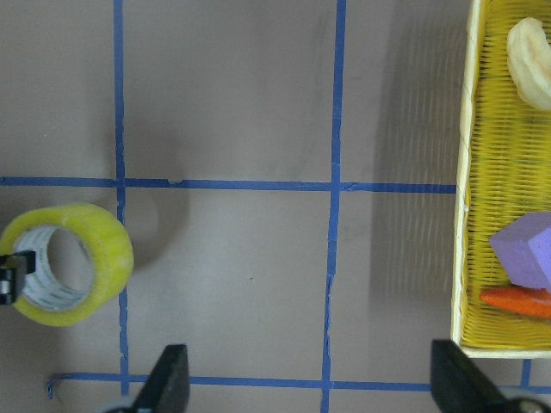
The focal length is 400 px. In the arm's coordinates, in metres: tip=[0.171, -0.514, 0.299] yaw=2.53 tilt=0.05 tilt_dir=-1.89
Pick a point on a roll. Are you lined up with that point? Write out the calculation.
Roll: pixel (48, 301)
Going straight down, the gripper lands at: (294, 244)
Gap right in the picture ≈ -0.229 m
Gap up in the picture ≈ -0.035 m
Picture right, in the arm's axes = (cos(yaw), sin(yaw)) = (cos(2.53), sin(2.53)) = (-0.819, 0.574)
Picture up, in the arm's axes = (-sin(yaw), cos(yaw)) = (-0.574, -0.819)
Move = gap right * picture right + gap up * picture up = -0.229 * (-0.819, 0.574) + (-0.035) * (-0.574, -0.819) = (0.208, -0.103) m
New position = tip + move = (0.171, -0.514) + (0.208, -0.103) = (0.379, -0.617) m
Distance to move = sqrt(0.208^2 + (-0.103)^2) = 0.232 m
Lined up (within 0.02 m)? 0.232 >= 0.02, so no
